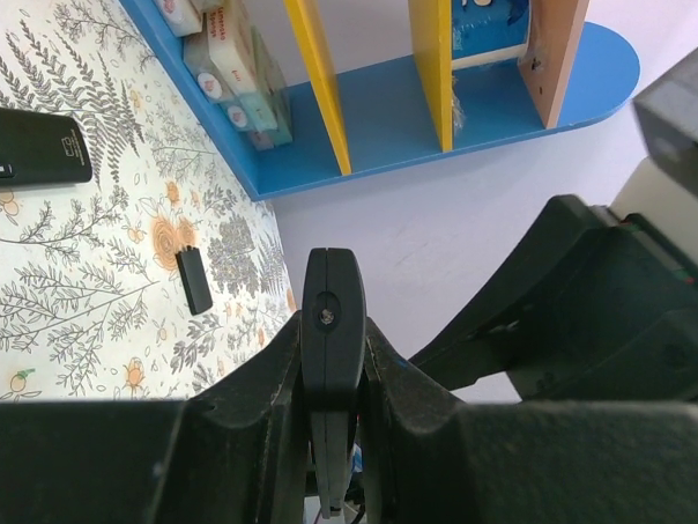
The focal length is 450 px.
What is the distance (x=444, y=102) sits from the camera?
1.706 feet

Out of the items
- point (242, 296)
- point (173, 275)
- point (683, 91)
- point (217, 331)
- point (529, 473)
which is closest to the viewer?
point (529, 473)

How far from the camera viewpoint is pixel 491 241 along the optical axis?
758 millimetres

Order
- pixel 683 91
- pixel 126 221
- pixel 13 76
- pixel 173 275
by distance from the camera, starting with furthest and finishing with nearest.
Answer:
pixel 173 275, pixel 126 221, pixel 13 76, pixel 683 91

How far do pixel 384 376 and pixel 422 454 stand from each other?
49mm

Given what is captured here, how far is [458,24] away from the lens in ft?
1.665

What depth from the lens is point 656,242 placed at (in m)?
0.163

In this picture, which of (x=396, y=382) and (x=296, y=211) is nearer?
(x=396, y=382)

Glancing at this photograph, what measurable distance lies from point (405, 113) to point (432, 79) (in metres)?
0.099

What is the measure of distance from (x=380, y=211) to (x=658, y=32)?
19.48 inches

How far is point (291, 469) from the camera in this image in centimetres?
7.7

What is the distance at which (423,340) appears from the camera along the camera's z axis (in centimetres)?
78.9

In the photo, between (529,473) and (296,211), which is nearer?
(529,473)

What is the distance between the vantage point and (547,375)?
201 mm

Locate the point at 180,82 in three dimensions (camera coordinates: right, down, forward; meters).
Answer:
(-0.168, -0.179, 0.451)

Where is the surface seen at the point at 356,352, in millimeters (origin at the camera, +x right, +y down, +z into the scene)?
(1, 18, 89)

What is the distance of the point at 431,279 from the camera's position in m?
0.775

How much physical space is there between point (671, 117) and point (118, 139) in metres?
0.334

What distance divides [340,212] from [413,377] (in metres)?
0.693

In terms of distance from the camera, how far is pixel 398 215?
767 millimetres

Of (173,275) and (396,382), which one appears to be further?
(173,275)

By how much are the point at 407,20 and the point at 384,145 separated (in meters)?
0.221

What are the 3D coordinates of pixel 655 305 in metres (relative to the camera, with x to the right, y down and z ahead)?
(0.102, 0.015, 0.151)
